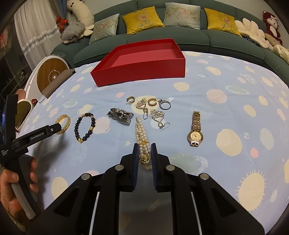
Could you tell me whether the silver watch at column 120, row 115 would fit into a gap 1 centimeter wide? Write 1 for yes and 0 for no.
0
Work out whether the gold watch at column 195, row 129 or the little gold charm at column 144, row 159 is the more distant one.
gold watch
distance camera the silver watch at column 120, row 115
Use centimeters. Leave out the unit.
19
